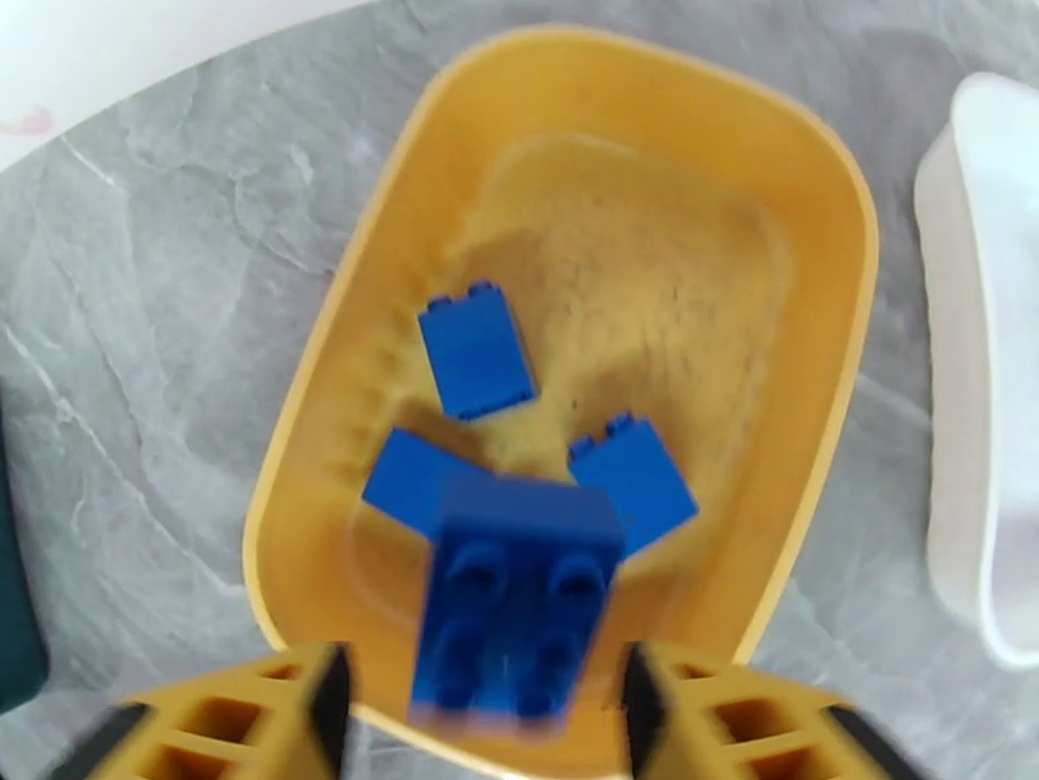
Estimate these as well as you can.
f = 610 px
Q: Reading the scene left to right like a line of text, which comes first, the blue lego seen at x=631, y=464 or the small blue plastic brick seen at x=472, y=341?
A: The small blue plastic brick.
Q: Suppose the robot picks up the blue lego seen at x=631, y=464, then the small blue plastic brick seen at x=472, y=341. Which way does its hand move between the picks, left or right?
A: Left.
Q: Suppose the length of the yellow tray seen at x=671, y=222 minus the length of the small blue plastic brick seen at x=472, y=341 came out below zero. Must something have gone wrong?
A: Yes.
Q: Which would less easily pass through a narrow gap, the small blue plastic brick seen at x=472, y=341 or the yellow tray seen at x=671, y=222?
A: The yellow tray.
